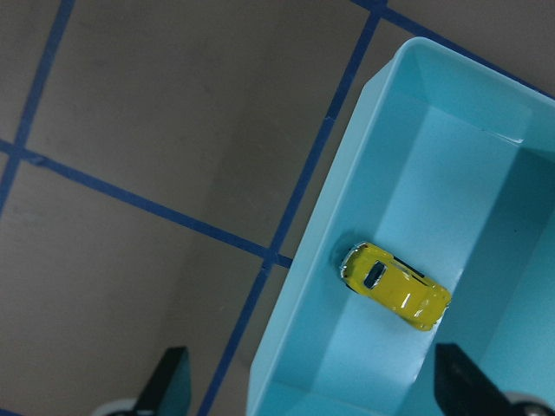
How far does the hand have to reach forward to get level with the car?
8 in

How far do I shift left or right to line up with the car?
3 in to the right

